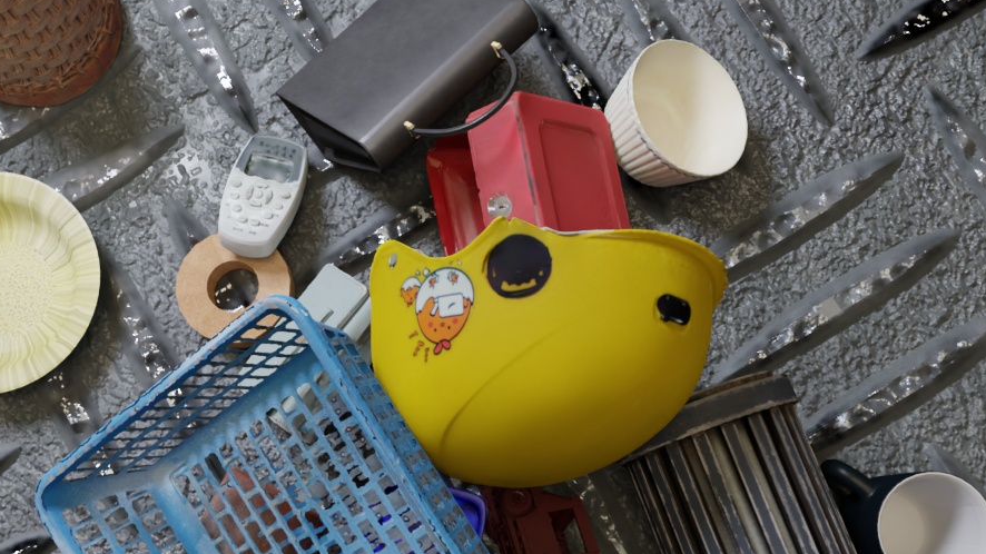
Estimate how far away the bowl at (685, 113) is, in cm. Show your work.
Edge pixels: (670, 38), (670, 186)
True span parallel to the image plane ≈ 11.9 cm
Span in the image = 186 - 38 = 148 px
Focal length ≈ 1020 px
Depth = focal length · true span / span in the image = 1020 · 11.9 / 148 = 82.0 cm
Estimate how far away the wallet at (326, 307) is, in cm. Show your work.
Edge pixels: (342, 270), (250, 376)
True span parallel to the image plane ≈ 11.0 cm
Span in the image = √((342 - 250)² + (376 - 270)²) = 140 px
Depth = focal length · true span / span in the image = 1020 · 11.0 / 140 = 80.1 cm
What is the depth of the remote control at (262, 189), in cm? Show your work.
Edge pixels: (283, 138), (241, 256)
True span parallel to the image plane ≈ 10.3 cm
Span in the image = √((283 - 241)² + (256 - 138)²) = 125 px
Depth = focal length · true span / span in the image = 1020 · 10.3 / 125 = 84.0 cm
